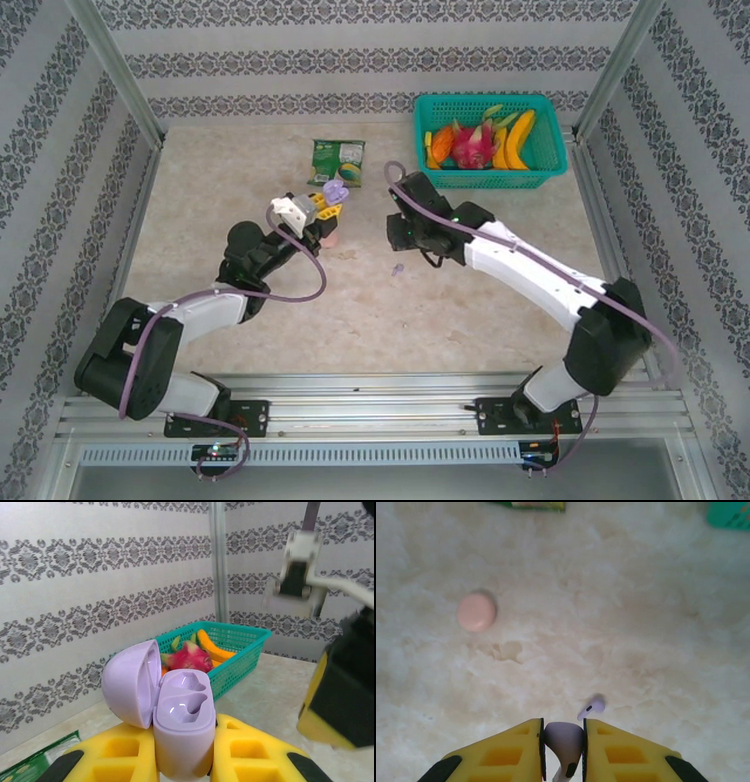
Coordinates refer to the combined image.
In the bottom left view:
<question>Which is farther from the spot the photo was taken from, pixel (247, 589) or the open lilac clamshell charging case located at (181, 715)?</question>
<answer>pixel (247, 589)</answer>
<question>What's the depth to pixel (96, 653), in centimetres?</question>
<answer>roughly 55 cm</answer>
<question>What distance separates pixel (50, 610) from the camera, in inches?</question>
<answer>roughly 18 in</answer>
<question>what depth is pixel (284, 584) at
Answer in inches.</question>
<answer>roughly 6 in</answer>
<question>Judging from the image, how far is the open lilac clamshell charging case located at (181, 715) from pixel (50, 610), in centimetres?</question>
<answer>roughly 47 cm</answer>
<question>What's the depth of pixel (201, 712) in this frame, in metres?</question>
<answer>roughly 0.07 m</answer>
